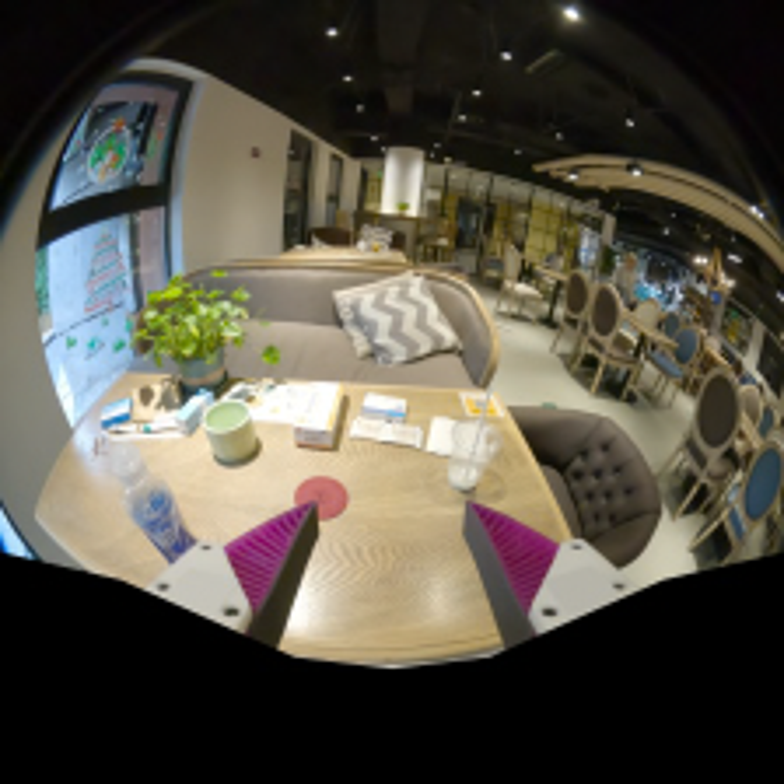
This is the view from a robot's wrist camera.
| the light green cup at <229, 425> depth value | 55.9cm |
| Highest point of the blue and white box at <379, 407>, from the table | 2.2cm |
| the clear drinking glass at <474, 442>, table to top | 10.6cm |
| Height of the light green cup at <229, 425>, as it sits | 7.6cm |
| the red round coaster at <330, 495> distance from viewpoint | 48.8cm |
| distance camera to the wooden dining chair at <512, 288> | 361.1cm |
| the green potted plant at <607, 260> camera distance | 468.4cm |
